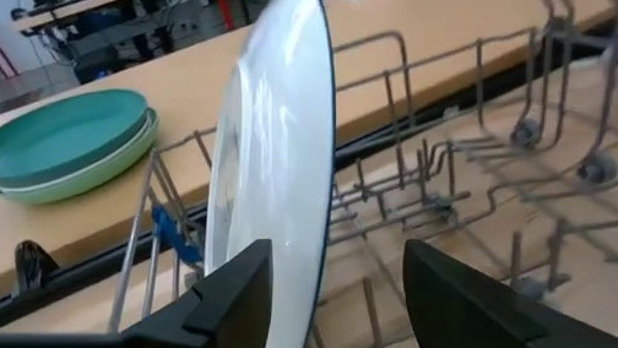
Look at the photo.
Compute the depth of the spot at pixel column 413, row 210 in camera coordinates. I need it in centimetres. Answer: 35.7 centimetres.
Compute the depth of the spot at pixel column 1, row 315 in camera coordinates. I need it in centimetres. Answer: 34.4 centimetres.
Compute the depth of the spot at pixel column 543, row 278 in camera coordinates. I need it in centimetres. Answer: 27.2 centimetres.
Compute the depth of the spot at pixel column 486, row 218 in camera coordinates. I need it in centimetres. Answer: 32.9 centimetres.
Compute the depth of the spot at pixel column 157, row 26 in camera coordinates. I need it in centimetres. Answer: 301.3 centimetres.
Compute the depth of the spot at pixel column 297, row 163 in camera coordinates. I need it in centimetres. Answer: 12.4 centimetres.
